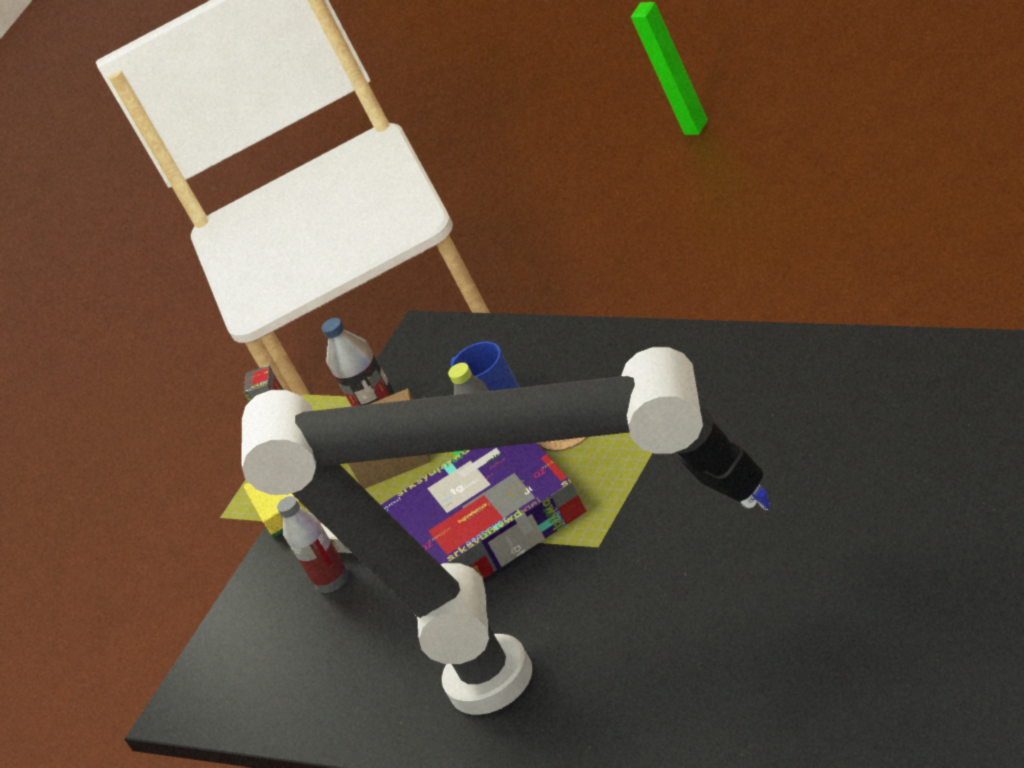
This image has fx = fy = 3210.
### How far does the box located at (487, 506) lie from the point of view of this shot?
4.45 m

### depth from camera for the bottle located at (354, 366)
4.70 m

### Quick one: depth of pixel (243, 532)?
5.99 m

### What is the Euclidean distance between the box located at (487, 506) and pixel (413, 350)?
0.51 m

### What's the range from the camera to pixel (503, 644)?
4.26 m

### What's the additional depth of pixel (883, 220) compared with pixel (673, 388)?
2.05 m

